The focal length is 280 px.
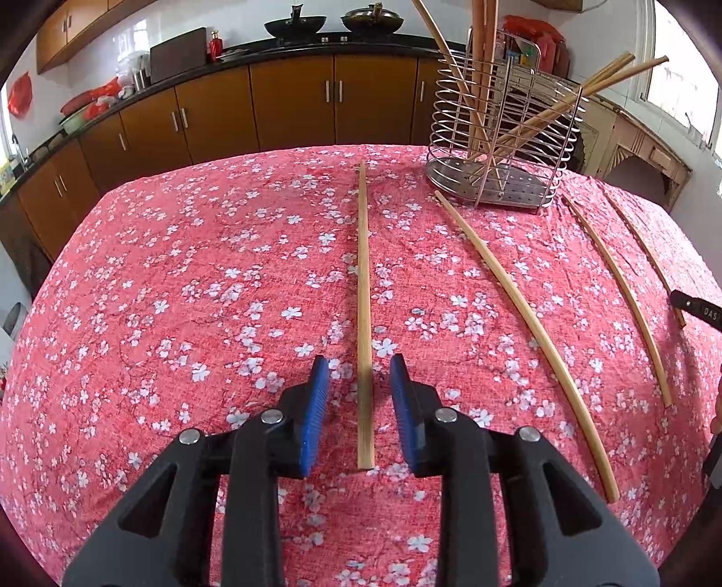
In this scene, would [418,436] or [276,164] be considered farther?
[276,164]

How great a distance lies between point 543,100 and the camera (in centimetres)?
66.2

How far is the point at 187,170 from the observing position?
272 millimetres

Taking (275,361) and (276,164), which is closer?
(275,361)

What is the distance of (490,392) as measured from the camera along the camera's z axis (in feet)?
0.390

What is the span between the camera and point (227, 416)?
0.108 m

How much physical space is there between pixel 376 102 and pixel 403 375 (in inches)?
51.21

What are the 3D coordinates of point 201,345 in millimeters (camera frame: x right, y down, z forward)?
(-86, 28, 131)

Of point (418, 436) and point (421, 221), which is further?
point (421, 221)

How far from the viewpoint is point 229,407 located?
111mm

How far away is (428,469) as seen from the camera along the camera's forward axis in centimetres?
6.2

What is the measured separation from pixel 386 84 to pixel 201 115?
85.8 cm

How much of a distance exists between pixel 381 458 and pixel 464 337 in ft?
0.244

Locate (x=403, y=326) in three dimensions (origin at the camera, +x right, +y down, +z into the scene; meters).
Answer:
(0.022, 0.017, 0.143)

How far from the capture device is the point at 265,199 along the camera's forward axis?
21.7 cm

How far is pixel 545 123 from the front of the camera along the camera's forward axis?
0.167 meters

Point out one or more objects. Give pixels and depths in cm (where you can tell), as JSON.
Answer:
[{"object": "bamboo chopstick", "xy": [363, 289], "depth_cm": 15.3}, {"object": "wire utensil holder", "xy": [501, 149]}, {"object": "red floral tablecloth", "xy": [181, 294], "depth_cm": 15.2}]

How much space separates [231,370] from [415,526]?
0.110m
